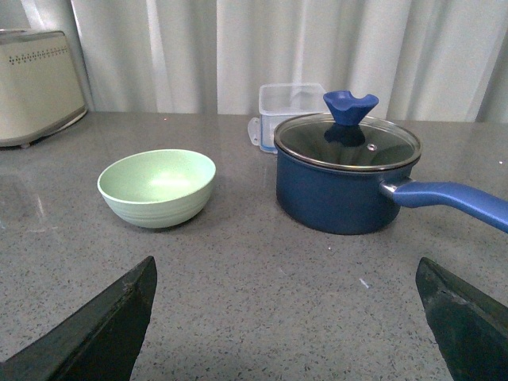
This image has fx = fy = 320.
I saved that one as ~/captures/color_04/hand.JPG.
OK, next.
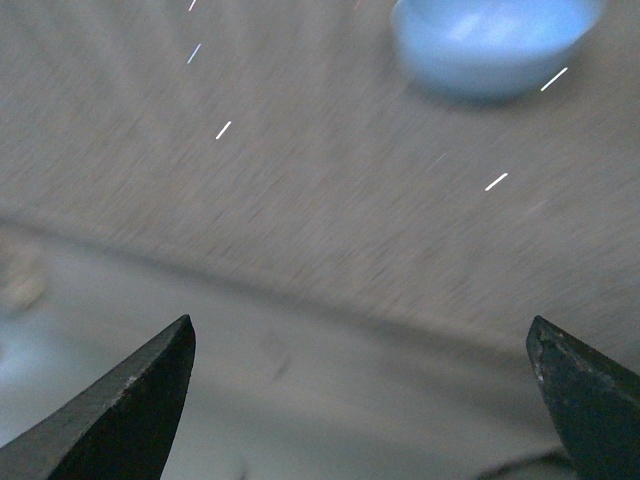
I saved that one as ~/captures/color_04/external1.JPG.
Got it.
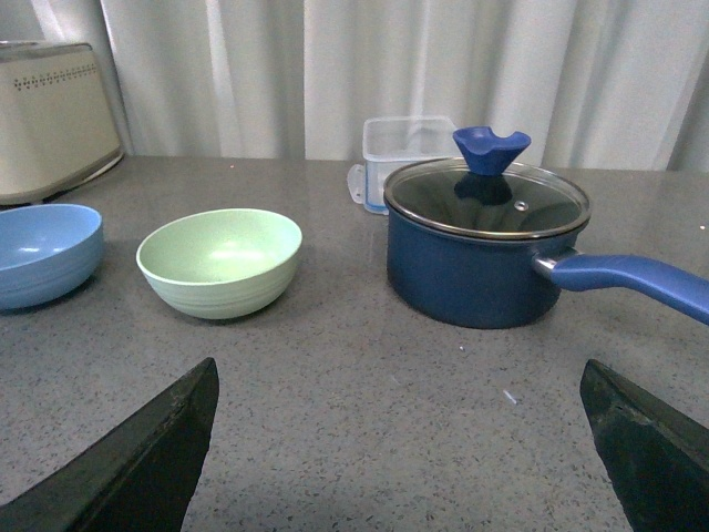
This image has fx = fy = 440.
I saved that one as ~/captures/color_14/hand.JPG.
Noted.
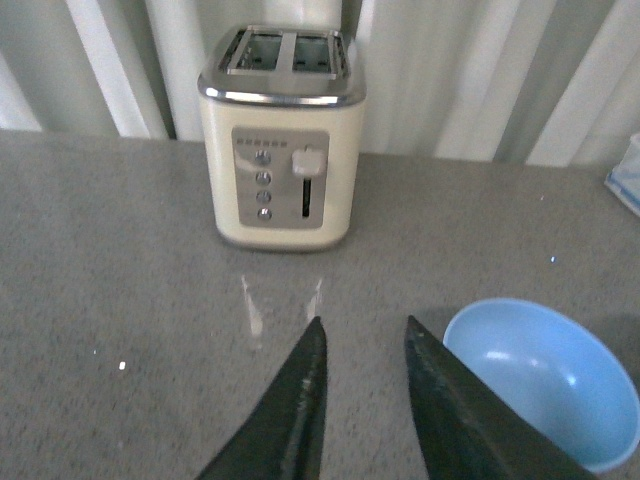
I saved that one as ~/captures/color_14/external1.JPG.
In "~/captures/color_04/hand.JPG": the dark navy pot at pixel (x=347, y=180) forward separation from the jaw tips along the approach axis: 201 mm
